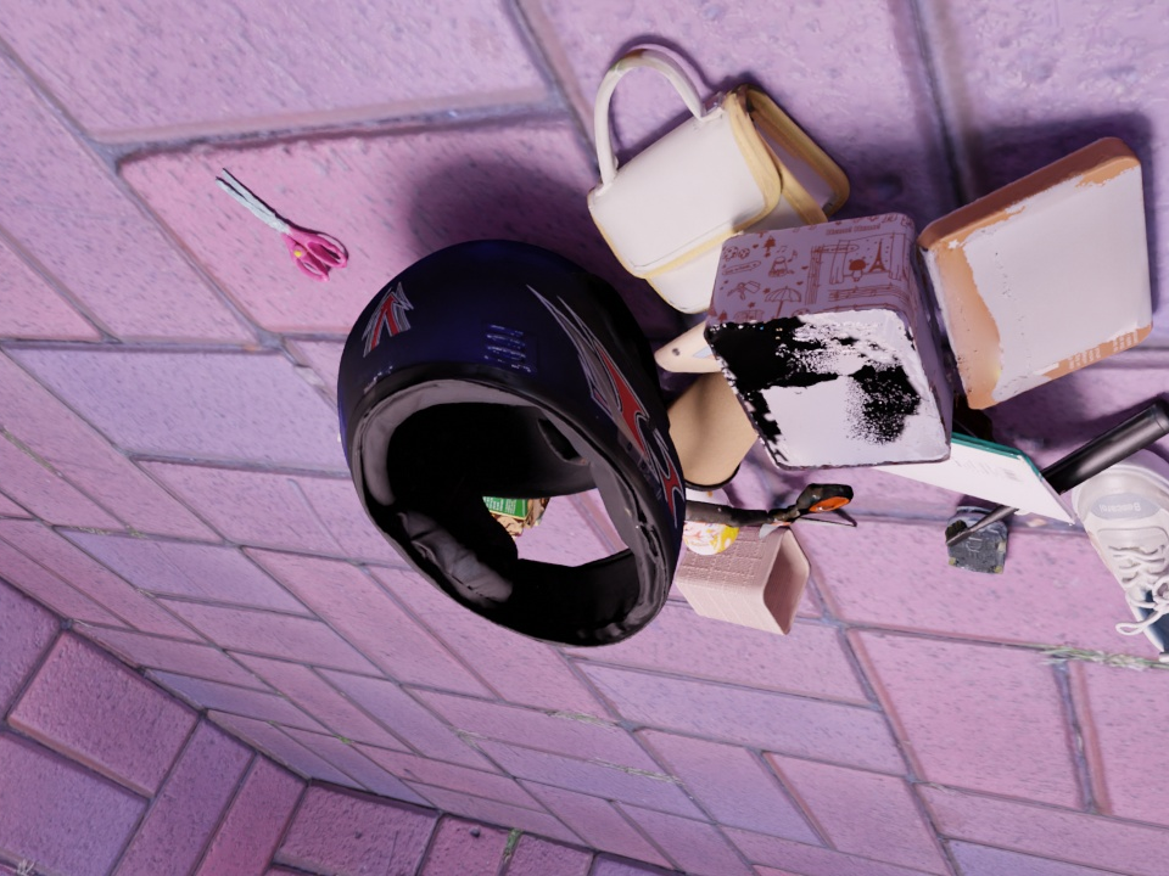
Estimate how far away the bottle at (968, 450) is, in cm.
91.0
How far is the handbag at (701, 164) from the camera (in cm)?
75.8
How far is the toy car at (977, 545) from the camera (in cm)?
103.4
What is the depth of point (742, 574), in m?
1.149
